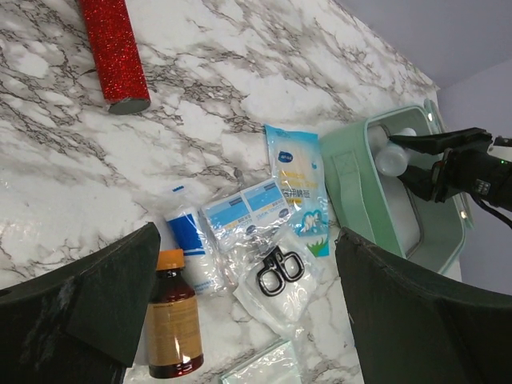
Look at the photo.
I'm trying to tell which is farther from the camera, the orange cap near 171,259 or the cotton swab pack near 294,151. cotton swab pack
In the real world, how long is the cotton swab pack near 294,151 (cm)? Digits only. 15.7
